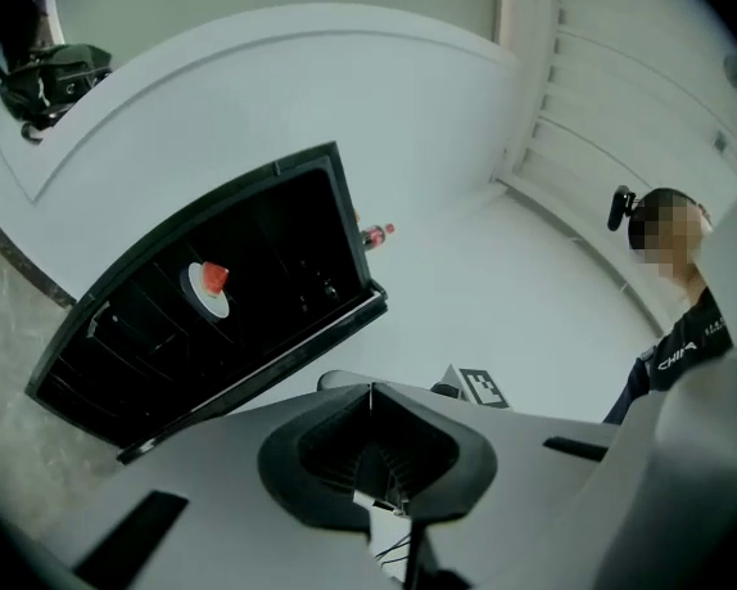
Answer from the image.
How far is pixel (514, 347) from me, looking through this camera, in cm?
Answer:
About 76.7 cm.
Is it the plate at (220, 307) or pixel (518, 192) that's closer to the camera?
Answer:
The plate at (220, 307).
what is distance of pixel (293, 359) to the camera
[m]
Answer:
Pixel (293, 359) sits about 0.471 m away.
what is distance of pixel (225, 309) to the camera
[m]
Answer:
0.460 m from the camera.
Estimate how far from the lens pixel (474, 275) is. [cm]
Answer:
It's 98.5 cm away.
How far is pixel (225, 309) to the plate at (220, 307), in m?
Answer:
roughly 0.023 m
